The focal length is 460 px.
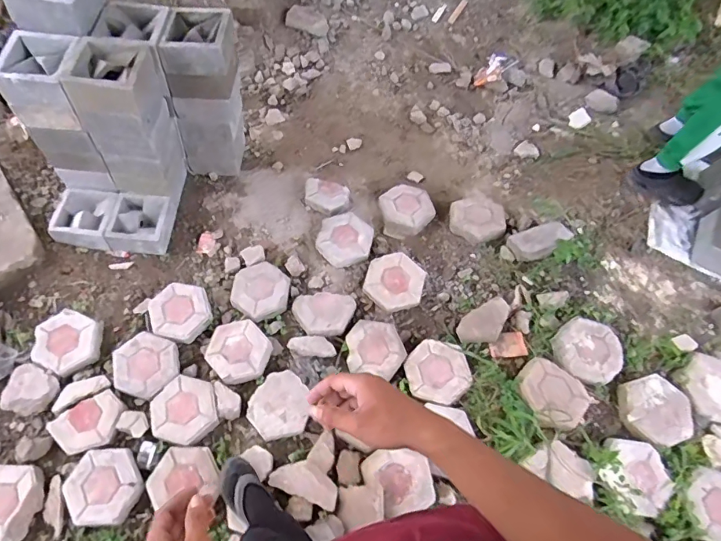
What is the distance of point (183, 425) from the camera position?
4.487ft

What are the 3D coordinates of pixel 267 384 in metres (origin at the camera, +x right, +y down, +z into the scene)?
(-0.303, 0.368, 1.459)

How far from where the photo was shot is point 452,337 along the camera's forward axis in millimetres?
1596

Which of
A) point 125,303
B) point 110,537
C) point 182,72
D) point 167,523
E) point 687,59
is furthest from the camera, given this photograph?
point 687,59

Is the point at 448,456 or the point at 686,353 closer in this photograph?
the point at 448,456

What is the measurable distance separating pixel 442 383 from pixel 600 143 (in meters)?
1.225

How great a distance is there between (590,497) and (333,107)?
5.672ft

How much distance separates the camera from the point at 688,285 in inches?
69.59

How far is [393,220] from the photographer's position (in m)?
1.803

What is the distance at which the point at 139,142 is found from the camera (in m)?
1.421

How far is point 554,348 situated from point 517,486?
1203 mm

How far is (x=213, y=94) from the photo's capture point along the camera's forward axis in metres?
1.477

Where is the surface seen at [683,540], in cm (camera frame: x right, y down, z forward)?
(90.9, 76.7, 141.0)

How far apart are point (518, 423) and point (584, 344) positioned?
0.348m

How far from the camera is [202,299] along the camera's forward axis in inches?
62.13

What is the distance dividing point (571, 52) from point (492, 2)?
0.468 metres

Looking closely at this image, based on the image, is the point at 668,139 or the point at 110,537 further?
the point at 668,139

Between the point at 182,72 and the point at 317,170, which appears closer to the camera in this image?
the point at 182,72

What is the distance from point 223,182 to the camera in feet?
5.996

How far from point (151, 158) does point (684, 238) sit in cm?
193.5

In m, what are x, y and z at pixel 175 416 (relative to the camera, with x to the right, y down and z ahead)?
(-0.577, 0.453, 1.380)

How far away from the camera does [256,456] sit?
1364 mm

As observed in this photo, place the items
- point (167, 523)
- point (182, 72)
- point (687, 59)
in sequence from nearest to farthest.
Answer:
point (167, 523) < point (182, 72) < point (687, 59)
